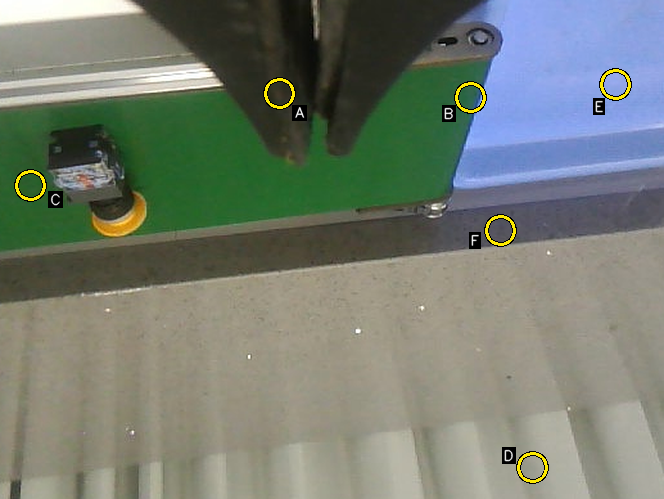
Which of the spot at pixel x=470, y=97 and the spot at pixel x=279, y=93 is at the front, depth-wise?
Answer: The spot at pixel x=279, y=93.
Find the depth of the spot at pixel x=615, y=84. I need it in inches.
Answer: ~20.8 inches.
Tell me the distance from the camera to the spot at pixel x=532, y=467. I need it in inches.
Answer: ~42.3 inches.
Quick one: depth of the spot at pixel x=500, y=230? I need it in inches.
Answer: ~21.9 inches.
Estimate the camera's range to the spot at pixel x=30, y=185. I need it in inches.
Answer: ~16.7 inches.
